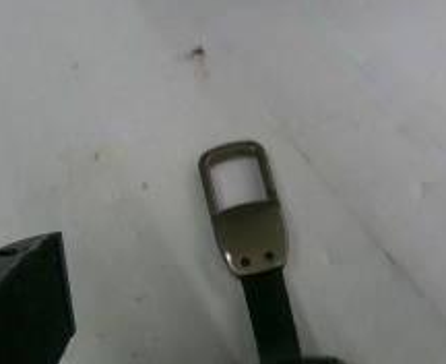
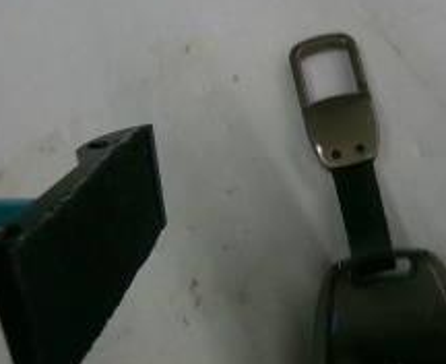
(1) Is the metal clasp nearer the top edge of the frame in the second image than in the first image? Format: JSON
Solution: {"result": "yes"}
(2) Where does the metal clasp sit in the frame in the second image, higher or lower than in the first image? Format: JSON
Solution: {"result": "higher"}
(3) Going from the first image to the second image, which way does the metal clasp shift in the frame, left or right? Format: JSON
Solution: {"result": "right"}
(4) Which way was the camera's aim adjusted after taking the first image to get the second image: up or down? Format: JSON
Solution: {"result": "down"}
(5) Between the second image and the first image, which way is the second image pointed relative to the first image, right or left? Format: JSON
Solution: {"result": "left"}
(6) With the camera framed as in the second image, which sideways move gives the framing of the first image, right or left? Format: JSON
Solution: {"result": "right"}
